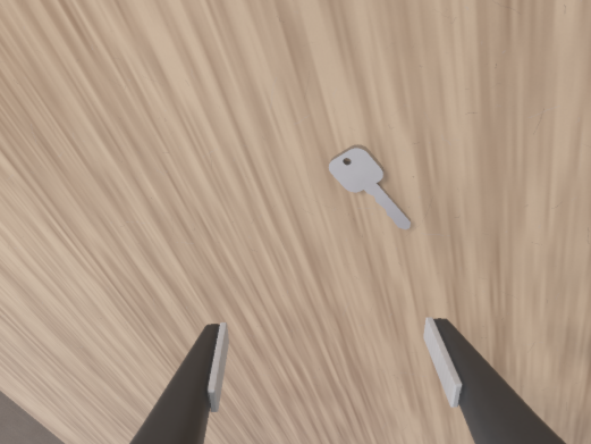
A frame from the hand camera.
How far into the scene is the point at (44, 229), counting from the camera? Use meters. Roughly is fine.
About 0.32 meters.
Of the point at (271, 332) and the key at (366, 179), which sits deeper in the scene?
The point at (271, 332).
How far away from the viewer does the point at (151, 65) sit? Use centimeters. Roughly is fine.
About 21 centimeters.
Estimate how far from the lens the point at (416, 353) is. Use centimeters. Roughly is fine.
About 31 centimeters.
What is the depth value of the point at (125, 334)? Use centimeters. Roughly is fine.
About 40 centimeters.
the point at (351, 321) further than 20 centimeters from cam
Yes.
